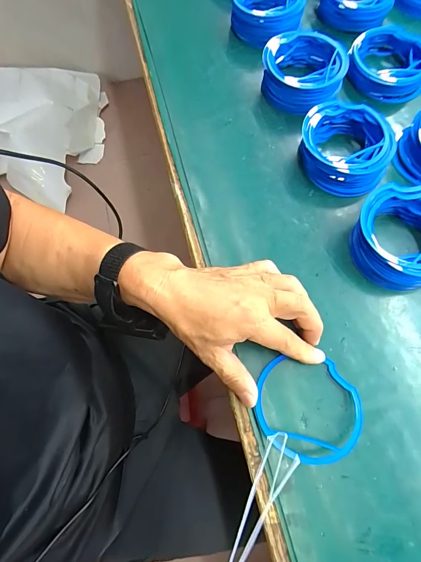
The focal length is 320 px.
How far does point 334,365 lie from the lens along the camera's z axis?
30.2cm

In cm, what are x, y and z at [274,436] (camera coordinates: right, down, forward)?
(5.4, 13.1, 26.9)

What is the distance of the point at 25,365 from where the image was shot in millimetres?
258

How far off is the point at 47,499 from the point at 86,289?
19.8 cm

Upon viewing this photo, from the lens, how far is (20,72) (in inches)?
47.09

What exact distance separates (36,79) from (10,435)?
1364 millimetres

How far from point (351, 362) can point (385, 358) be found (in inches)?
1.33

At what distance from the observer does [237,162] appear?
37.8cm

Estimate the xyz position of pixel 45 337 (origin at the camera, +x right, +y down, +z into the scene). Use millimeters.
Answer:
(-149, 50, 286)

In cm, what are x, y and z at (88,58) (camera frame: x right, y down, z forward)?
(-50.1, -91.2, 130.3)

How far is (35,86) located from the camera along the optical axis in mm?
1193

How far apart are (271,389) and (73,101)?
135.2 cm

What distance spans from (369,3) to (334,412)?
0.52 m

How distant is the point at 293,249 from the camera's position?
13.50 inches

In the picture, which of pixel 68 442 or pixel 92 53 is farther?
pixel 92 53

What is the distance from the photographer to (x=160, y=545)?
0.44m

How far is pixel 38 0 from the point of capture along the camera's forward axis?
3.685ft

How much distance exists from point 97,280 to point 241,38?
0.41 meters

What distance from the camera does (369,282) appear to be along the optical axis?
0.33 meters

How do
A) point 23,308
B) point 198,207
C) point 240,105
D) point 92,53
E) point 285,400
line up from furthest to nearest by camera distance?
1. point 92,53
2. point 240,105
3. point 198,207
4. point 285,400
5. point 23,308

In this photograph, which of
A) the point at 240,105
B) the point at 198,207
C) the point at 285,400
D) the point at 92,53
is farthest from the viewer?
the point at 92,53

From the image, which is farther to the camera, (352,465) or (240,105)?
(240,105)
